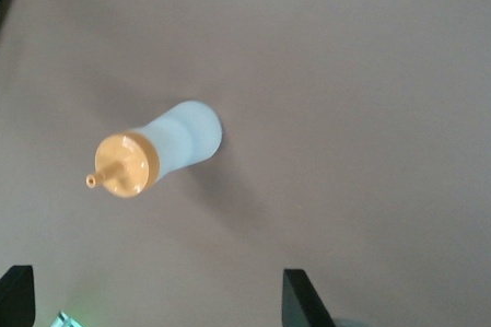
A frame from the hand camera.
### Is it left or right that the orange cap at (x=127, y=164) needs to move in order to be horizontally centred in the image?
right

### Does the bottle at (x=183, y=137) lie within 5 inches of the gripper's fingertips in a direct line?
no

